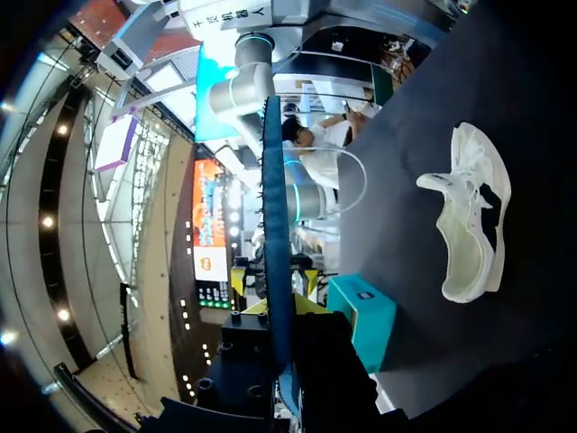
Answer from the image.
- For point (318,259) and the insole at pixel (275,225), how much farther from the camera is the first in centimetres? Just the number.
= 261.3
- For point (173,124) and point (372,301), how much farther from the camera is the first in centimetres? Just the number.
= 386.3
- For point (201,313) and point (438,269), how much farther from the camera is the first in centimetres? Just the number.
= 610.8
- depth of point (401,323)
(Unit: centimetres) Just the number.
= 43.3
